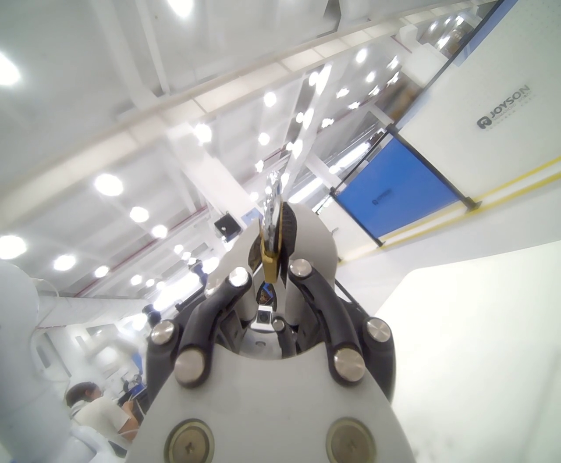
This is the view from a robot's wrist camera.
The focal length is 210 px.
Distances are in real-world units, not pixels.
I'd like to know the distance between point (414,215) and point (275,46). Reply in plain English.
Answer: Straight line: 437 cm.
Report the depth value at point (275,46). Reply in plain English.
Answer: Close to 428 cm.
Looking at this photo, what's the depth of point (259,33)? Reply in plain English.
Answer: 387 cm.
What's the range from the camera to point (414,215)? Reply in plain English.
Answer: I'd estimate 260 cm.
Which one's further back, point (154,271) or point (431,195)? Reply in plain English.
Answer: It would be point (154,271).
Measure the straight-line distance from point (431,195) to point (348,144). Reply in plain English.
Answer: 597 cm or so.
